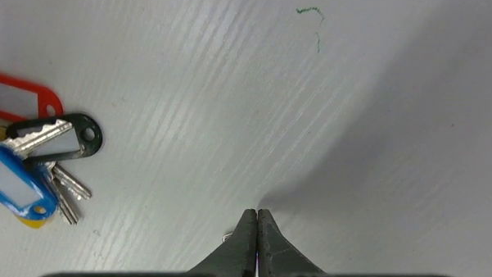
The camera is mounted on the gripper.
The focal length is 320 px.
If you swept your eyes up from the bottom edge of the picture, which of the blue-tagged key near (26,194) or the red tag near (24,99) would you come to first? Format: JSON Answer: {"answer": "the blue-tagged key"}
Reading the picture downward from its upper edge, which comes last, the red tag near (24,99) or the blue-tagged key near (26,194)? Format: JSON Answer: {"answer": "the blue-tagged key"}
